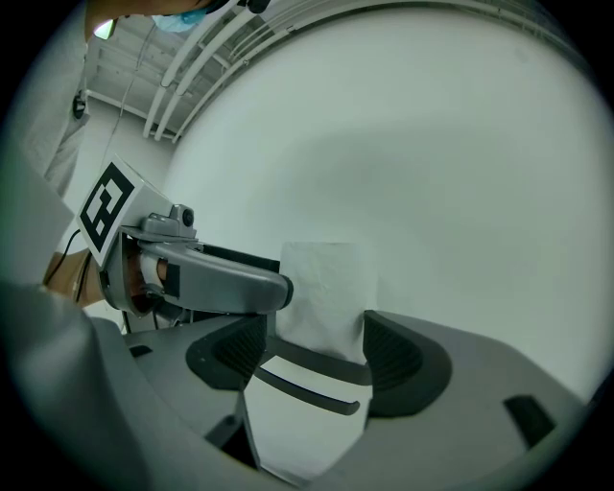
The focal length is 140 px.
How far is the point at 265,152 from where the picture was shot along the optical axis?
1.083 ft

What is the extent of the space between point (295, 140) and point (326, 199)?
175 millimetres

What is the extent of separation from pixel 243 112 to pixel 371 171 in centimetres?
60.6

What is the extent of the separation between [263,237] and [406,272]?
0.859 feet

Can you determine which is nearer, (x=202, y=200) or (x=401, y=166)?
(x=401, y=166)

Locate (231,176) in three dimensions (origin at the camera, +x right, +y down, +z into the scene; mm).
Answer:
(-237, -195, 391)

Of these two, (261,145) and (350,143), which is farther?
(261,145)

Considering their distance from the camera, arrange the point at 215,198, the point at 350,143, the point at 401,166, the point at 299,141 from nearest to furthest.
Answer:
the point at 401,166 → the point at 350,143 → the point at 299,141 → the point at 215,198

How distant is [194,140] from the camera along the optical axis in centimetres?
75.9

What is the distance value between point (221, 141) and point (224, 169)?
0.208 meters

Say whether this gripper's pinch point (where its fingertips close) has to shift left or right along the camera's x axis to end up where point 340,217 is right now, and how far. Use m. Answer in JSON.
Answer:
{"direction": "right", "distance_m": 0.055}

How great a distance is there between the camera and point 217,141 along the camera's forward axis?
0.514 m

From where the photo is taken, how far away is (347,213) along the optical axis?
0.218 m

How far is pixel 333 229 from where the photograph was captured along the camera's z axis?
22.6 centimetres

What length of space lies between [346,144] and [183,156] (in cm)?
129.6

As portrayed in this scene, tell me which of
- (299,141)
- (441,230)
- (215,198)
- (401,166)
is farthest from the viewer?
(215,198)

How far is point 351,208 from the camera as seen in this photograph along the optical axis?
21.6 centimetres

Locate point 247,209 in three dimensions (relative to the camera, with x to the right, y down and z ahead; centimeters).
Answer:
(-14.8, -7.5, 33.0)

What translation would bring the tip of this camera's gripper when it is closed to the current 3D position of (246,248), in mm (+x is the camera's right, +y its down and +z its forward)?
(-138, -35, 209)

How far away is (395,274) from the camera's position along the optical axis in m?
0.178

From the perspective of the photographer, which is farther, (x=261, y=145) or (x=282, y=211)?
(x=261, y=145)

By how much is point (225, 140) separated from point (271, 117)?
252 millimetres

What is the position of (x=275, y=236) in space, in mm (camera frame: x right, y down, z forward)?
(-66, -9, 278)

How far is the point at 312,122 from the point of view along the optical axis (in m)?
0.273

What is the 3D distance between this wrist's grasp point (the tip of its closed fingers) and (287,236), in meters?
0.173

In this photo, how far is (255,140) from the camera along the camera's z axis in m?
0.362
